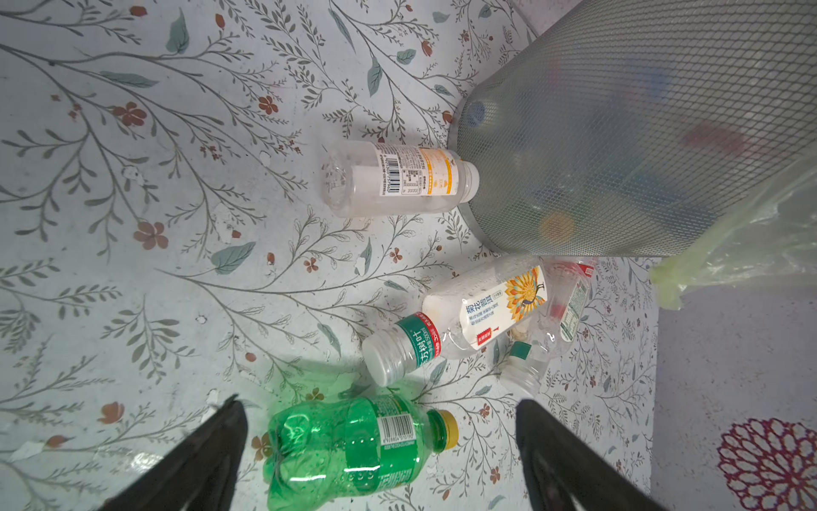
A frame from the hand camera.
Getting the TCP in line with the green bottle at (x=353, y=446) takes 2 centimetres left and 11 centimetres down.
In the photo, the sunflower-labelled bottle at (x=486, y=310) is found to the right of the gripper.
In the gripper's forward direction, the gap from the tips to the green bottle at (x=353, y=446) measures 6 centimetres.
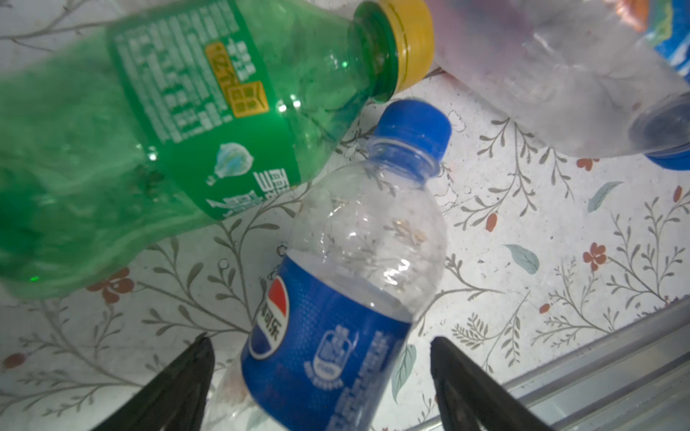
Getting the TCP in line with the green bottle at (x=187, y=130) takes 3 centimetres left and 8 centimetres up.
